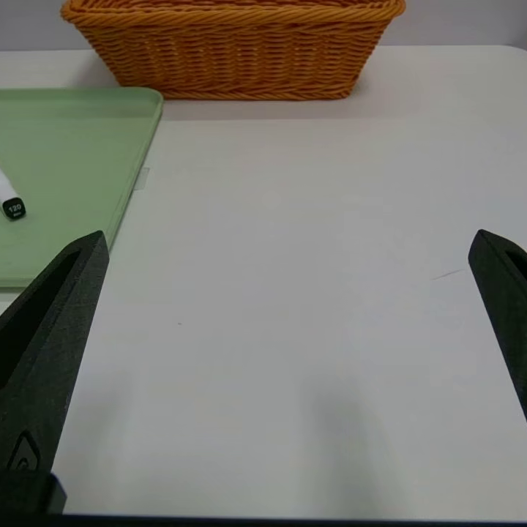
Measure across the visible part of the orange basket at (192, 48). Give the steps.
Physical size ≈ 24.2 cm
Edges: (95, 49), (372, 49)
Size in the image = 372 - 95 = 277 px
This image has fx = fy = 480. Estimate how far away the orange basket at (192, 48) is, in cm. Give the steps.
Depth = focal length · physical size / size in the image = 480 · 24.2 / 277 = 41.9 cm
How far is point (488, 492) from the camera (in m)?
0.177
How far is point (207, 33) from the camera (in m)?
0.391
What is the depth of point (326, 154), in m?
0.373
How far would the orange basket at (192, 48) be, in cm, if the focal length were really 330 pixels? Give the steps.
Depth = focal length · physical size / size in the image = 330 · 24.2 / 277 = 28.8 cm
